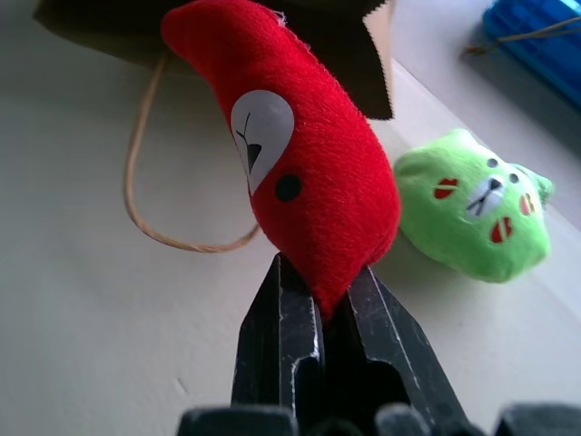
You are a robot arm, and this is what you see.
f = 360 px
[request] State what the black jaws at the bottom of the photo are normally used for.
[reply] They are normally used for gripping and picking up objects.
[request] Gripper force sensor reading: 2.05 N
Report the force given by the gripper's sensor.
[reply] The gripper force sensor reads 2.05 N.
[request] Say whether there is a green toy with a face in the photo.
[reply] Yes, there is.
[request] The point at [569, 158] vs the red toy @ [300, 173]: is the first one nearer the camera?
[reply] no
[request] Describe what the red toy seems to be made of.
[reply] It seems to be made of soft, fuzzy plush fabric.
